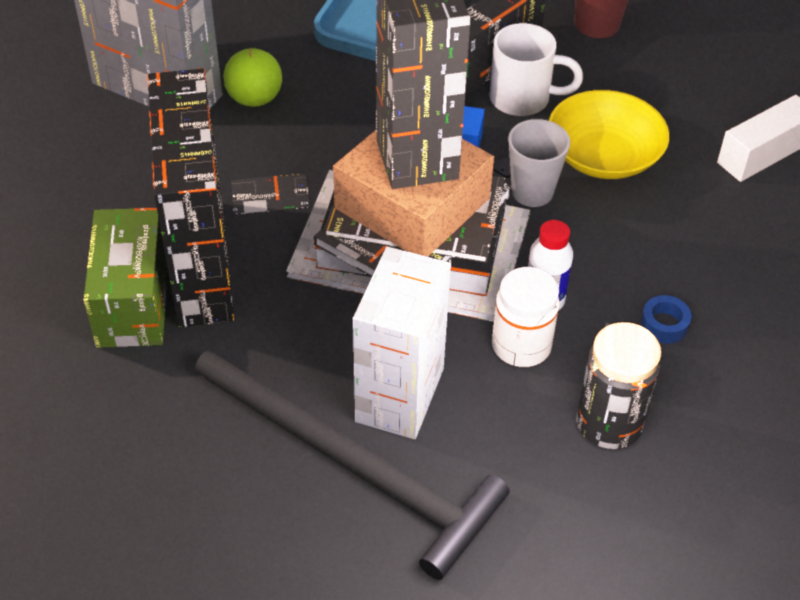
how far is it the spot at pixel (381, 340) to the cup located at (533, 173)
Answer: About 1.2 feet
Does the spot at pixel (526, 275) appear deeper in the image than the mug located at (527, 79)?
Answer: No
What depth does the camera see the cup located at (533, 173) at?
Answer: About 4.7 feet
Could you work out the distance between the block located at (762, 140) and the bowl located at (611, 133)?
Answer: About 0.6 feet
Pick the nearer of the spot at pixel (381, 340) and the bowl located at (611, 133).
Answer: The spot at pixel (381, 340)
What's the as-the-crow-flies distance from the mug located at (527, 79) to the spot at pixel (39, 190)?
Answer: About 1.9 feet
